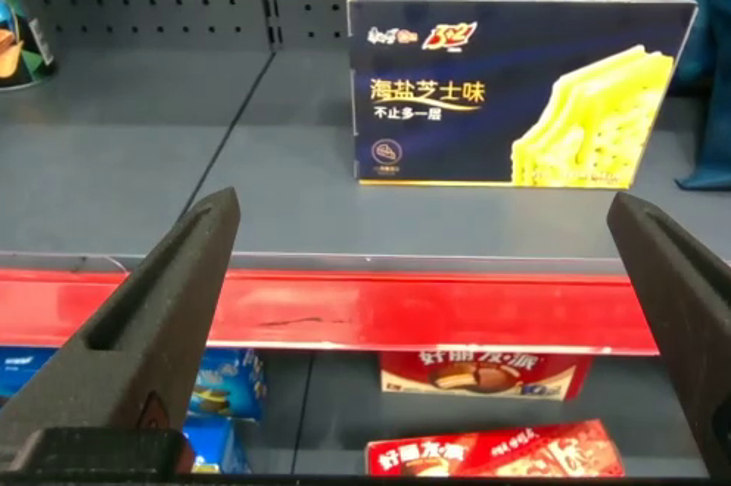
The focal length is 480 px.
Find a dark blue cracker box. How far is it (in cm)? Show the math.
Location: (522, 89)
Edge pixels: (353, 71), (671, 77)
Size in the image = sqrt((671 - 353)^2 + (77 - 71)^2) = 318 px
Actual size ≈ 15.9 cm
Depth = focal length * actual size / size in the image = 480 * 15.9 / 318 = 24.0 cm
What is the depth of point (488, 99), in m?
0.250
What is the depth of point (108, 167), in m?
0.308
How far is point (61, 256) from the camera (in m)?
0.247
